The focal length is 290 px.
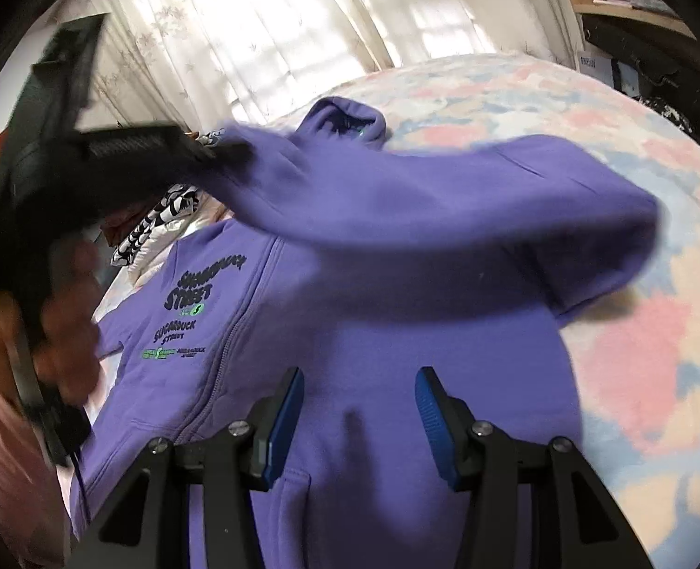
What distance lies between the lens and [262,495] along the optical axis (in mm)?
120

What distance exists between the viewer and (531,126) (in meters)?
0.290

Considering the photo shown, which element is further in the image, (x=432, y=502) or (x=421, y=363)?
(x=421, y=363)

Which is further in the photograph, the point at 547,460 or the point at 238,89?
the point at 238,89

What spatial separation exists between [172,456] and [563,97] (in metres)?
0.631

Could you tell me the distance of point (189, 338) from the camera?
271mm

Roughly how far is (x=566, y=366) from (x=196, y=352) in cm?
30.0

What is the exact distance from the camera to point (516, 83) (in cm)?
40.6

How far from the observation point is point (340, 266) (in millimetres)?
241

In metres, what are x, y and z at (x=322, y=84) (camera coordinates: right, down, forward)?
(-0.137, -0.927, 1.080)

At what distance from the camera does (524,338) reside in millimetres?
133

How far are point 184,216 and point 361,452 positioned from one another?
0.483 metres

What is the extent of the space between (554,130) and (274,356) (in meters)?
0.423

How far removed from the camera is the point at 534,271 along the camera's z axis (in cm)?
15.4

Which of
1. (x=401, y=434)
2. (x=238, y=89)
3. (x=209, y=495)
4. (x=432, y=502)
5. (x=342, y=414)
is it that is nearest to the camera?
(x=209, y=495)

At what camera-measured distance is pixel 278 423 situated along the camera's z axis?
0.079 m

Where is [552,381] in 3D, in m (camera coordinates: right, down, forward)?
(0.102, 0.048, 0.110)

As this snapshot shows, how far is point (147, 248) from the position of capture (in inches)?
17.95

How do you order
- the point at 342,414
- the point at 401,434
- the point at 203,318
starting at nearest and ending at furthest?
the point at 401,434
the point at 342,414
the point at 203,318

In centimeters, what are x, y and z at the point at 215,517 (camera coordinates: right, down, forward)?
(-3.0, 4.9, 4.0)

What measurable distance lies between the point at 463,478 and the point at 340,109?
0.563 m

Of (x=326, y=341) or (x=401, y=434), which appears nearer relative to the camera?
(x=401, y=434)

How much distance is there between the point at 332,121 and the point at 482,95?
29.5cm
